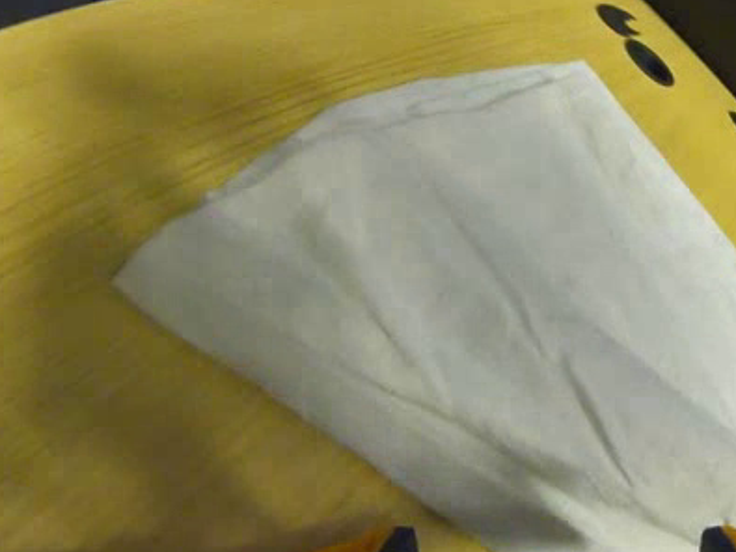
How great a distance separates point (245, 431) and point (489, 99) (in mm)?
200

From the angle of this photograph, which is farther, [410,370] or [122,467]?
[410,370]

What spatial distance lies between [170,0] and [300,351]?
16.2cm

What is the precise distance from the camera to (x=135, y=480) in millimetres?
126

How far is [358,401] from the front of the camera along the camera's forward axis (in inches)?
6.24

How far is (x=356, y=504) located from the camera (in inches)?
5.70

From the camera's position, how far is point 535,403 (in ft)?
0.58

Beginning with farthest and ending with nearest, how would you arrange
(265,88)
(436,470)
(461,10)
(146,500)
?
(461,10) > (265,88) > (436,470) > (146,500)

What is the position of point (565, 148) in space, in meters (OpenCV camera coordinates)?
(0.093, -0.071, 0.271)

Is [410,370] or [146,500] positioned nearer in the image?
[146,500]

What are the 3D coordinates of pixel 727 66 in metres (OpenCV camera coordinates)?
(0.338, -0.242, 0.474)

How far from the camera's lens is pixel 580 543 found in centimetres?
15.7

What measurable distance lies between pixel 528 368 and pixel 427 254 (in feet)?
0.17

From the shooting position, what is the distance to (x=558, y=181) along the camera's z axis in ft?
0.82

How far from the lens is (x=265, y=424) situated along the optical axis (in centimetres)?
14.8

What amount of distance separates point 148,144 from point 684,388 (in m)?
0.22

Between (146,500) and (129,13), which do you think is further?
(129,13)

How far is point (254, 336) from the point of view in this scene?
15.7 centimetres

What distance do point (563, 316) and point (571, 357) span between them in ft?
0.06

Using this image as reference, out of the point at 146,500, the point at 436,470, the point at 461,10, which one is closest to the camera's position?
the point at 146,500

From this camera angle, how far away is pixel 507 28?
316 mm

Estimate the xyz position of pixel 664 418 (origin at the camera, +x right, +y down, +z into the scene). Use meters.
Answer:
(0.108, 0.063, 0.198)

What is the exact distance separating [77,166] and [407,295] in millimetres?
110
